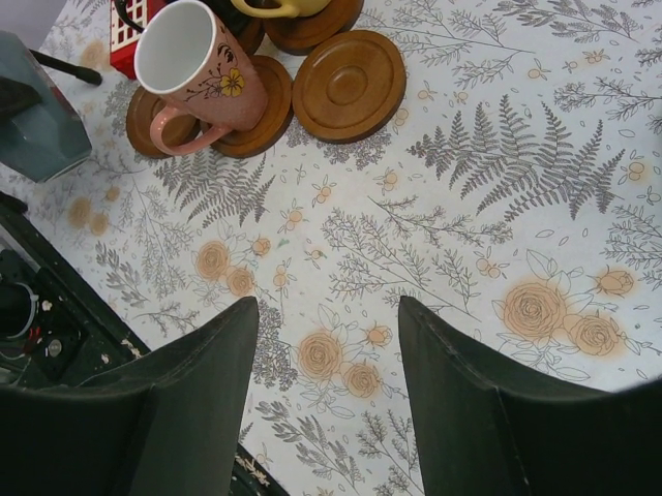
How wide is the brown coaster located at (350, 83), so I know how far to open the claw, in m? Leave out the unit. 0.11
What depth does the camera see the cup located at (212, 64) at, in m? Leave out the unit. 0.31
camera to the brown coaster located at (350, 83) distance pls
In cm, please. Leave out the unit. 38
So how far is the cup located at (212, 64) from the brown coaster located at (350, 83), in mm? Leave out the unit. 128
